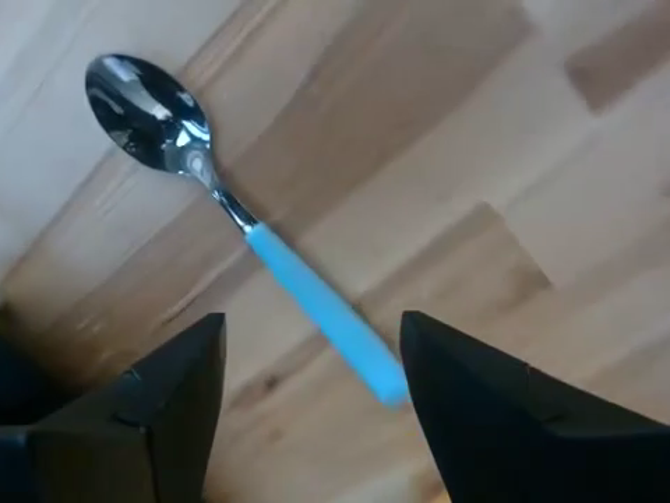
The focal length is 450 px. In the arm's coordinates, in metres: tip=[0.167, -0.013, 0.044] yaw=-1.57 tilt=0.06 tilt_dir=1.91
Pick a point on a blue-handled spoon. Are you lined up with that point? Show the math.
Blue-handled spoon: at (247, 231)
Spot straight below the gripper: (314, 259)
Gap right in the image ≈ -0.022 m
Gap up in the image ≈ 0.011 m
Image right, in the arm's axes = (cos(yaw), sin(yaw)) = (cos(-1.57), sin(-1.57)) = (0.001, -1.000)
Image up, in the arm's axes = (-sin(yaw), cos(yaw)) = (1.000, 0.001)
Move = gap right · image right + gap up · image up = -0.022 · (0.001, -1.000) + 0.011 · (1.000, 0.001) = (0.011, 0.022) m
New position = tip + move = (0.167, -0.013) + (0.011, 0.022) = (0.178, 0.009) m
Length of the move = √(0.011² + 0.022²) = 0.025 m
Lined up (within 0.02 m)? 0.025 ≥ 0.02, so no
